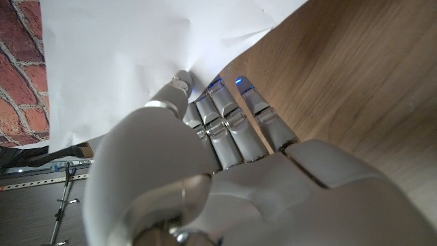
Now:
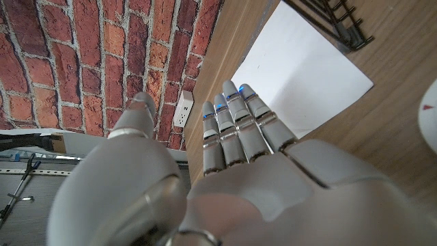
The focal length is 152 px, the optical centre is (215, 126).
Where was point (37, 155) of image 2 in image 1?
[72, 163]
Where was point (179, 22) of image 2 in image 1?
out of view
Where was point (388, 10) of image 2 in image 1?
out of view
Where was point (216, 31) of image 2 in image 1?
out of view
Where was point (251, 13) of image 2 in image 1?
out of view
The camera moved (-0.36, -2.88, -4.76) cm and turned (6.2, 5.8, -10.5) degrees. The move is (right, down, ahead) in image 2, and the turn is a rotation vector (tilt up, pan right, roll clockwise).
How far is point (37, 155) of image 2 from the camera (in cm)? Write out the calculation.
In image 1: (72, 163)
Lens distortion: small
Corrected for the turn = (72, 163) rotated by (-6.2, -5.8, 10.5) degrees = (29, 154)
Shift in x = 29 - 37 = -8 px, too small to triangulate
Depth ≈ 136.0 cm
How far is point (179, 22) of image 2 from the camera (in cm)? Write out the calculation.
In image 1: out of view, so can't triangulate
Depth ≈ 52.5 cm
